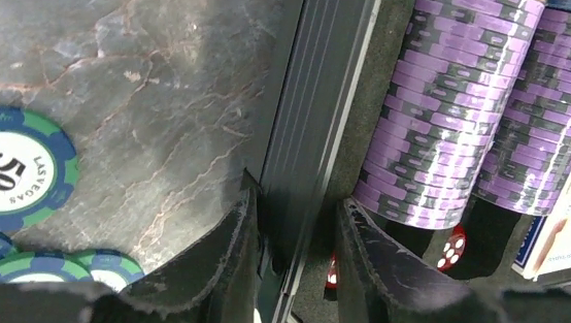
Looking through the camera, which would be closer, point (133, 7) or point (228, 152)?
point (133, 7)

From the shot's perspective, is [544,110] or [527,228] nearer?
[544,110]

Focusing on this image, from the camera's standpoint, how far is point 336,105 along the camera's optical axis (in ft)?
0.392

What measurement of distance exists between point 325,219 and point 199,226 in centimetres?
6.6

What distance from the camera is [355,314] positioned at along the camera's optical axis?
0.083 m

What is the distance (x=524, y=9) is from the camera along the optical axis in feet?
0.381

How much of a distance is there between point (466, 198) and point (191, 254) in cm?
9.1

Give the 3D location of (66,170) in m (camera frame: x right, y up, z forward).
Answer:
(-0.068, -0.003, 0.141)

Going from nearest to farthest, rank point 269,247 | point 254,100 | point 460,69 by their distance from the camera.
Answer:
point 460,69 < point 269,247 < point 254,100

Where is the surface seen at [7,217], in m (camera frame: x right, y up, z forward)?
(-0.084, -0.017, 0.140)

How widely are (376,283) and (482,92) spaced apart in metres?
0.076

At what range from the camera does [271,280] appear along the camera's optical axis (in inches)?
5.50

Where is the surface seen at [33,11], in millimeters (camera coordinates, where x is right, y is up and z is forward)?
(-68, 40, 121)

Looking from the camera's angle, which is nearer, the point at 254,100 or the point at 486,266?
the point at 254,100

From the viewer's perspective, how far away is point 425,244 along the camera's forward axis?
16.2cm

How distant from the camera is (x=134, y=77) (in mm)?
141

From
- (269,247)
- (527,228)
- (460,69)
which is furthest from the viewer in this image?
(527,228)

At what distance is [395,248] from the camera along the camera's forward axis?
93 mm

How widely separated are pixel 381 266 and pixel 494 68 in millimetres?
72

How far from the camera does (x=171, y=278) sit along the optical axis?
0.258 ft

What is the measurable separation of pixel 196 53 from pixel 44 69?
0.145ft

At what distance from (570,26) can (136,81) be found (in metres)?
0.137

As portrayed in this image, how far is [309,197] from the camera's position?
5.02 inches
